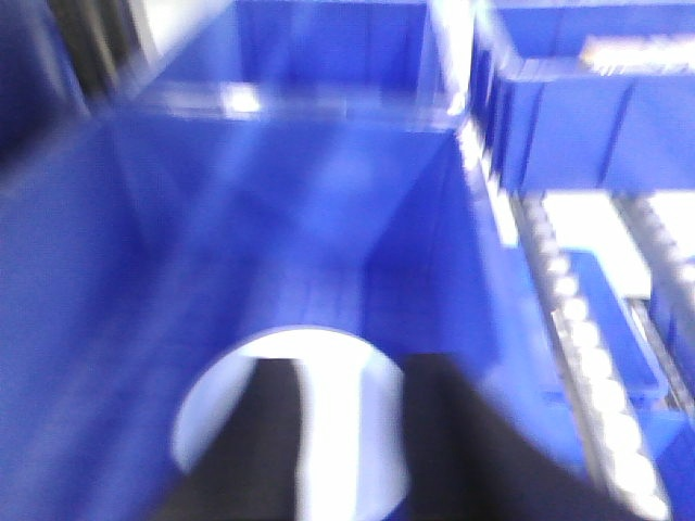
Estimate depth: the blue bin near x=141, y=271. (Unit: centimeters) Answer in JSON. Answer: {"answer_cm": 56.4}
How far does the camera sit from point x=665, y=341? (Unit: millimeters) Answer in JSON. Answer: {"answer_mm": 1130}
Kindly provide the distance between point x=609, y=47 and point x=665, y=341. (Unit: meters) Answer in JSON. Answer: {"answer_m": 0.636}
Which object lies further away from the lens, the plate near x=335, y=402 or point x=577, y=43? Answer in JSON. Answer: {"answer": "point x=577, y=43"}
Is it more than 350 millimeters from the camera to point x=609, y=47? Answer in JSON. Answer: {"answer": true}
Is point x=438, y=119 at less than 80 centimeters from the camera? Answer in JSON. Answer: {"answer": true}
